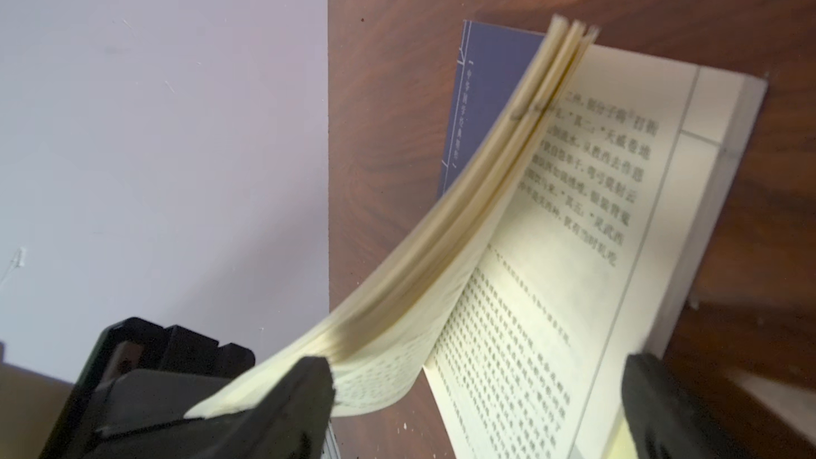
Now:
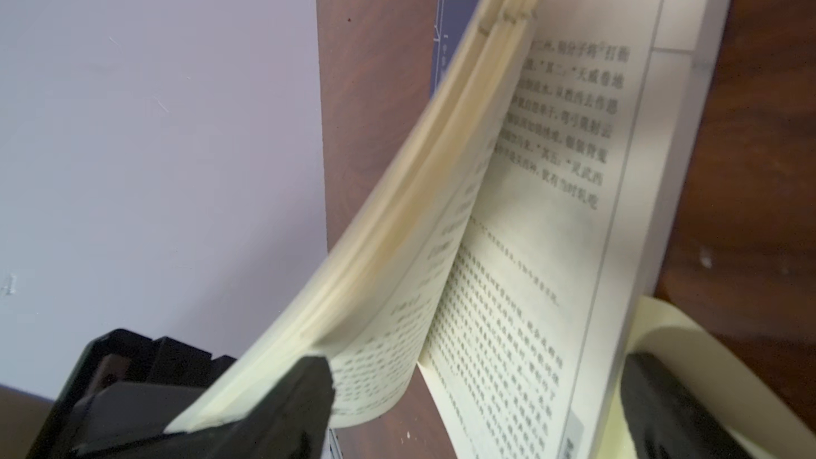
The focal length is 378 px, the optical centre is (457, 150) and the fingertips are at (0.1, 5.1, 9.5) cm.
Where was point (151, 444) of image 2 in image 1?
[172, 428]
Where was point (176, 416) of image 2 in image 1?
[196, 404]
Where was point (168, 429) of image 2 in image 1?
[188, 415]
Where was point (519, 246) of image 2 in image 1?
[534, 281]
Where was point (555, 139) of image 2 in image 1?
[580, 190]
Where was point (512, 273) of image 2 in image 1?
[526, 305]
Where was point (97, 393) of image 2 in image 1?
[117, 379]
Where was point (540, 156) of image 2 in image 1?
[563, 203]
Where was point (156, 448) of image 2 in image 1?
[176, 431]
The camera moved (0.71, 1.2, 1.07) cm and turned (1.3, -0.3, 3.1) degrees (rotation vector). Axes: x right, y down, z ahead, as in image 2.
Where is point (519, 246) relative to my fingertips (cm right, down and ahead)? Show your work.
Same point in image 1: (534, 281)
Lens distortion: small, but non-square pixels can throw off triangulation
Depth by eye ≈ 12.7 cm
Right of the camera ≈ 2.1 cm
Down from the camera ≈ 3.0 cm
Offset = (right, down, depth) - fingertips = (2.1, 3.0, 12.7) - (0.1, 5.1, 9.5) = (2.0, -2.1, 3.2) cm
Would closing now pinch that exact spot? no
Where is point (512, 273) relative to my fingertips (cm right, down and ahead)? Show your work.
Same point in image 1: (526, 305)
Lens distortion: small, but non-square pixels can throw off triangulation
Depth by eye ≈ 13.0 cm
Right of the camera ≈ 1.9 cm
Down from the camera ≈ 4.0 cm
Offset = (right, down, depth) - fingertips = (1.9, 4.0, 13.0) - (0.1, 5.1, 9.5) = (1.8, -1.1, 3.5) cm
Would closing now pinch that exact spot? no
